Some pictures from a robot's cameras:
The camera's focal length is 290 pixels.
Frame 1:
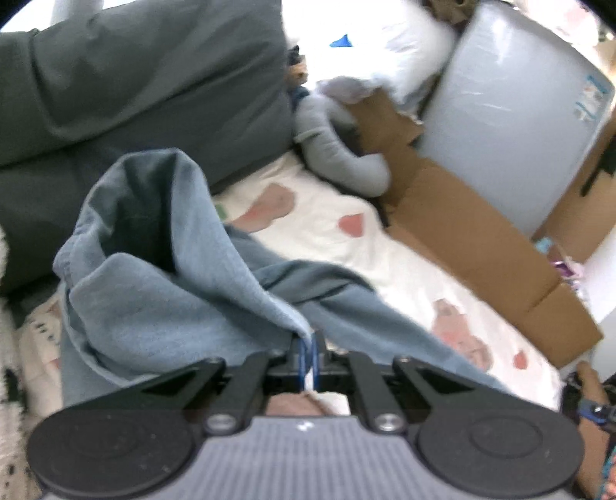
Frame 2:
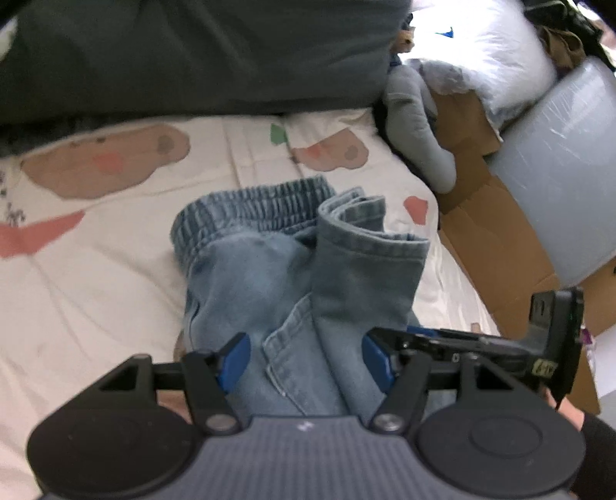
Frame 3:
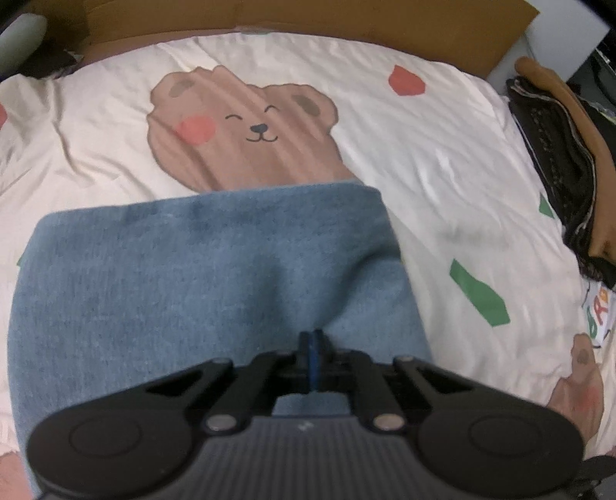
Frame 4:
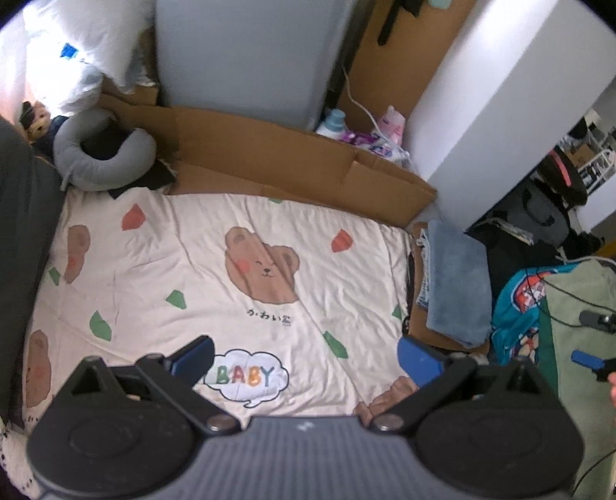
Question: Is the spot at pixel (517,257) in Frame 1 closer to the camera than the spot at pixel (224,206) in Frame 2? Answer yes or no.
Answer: no

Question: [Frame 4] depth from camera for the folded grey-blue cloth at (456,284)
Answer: roughly 64.8 centimeters

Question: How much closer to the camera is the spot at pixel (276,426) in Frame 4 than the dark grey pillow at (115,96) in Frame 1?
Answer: 23.4 centimeters

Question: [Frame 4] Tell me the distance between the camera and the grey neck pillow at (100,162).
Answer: roughly 56.4 centimeters

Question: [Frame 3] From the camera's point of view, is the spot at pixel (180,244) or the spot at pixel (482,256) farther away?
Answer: the spot at pixel (482,256)

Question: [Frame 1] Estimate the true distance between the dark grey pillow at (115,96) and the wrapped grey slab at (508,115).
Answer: roughly 84.1 centimeters

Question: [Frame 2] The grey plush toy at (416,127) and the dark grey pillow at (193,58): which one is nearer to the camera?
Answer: the dark grey pillow

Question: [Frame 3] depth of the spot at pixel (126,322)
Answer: roughly 12.2 centimeters

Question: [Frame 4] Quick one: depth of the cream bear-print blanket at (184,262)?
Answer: roughly 67.0 centimeters

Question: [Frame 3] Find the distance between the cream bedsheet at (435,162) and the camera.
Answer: roughly 25.9 centimeters

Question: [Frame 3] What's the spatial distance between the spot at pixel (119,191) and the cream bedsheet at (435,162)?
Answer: roughly 29.9 centimeters

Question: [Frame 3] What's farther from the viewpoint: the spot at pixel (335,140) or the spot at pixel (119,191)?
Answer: the spot at pixel (335,140)

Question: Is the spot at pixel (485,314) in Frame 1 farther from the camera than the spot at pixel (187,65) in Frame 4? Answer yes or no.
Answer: yes

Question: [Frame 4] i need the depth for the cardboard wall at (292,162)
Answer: roughly 73.7 centimeters

